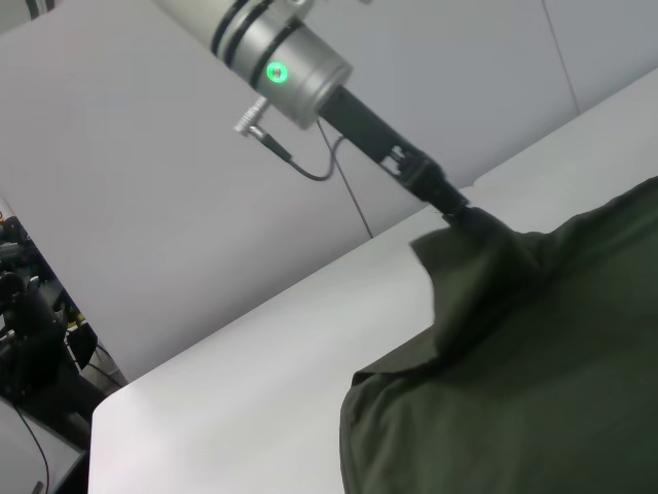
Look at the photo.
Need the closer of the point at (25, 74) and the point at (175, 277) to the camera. The point at (25, 74).
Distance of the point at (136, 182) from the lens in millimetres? About 796 mm.
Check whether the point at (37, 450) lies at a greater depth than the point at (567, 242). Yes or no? Yes.
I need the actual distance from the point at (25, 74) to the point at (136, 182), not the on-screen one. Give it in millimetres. About 172 mm.
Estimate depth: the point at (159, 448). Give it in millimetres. About 613 mm.
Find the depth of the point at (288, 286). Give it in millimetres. About 893 mm.
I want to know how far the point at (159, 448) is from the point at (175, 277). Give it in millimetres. About 276 mm.
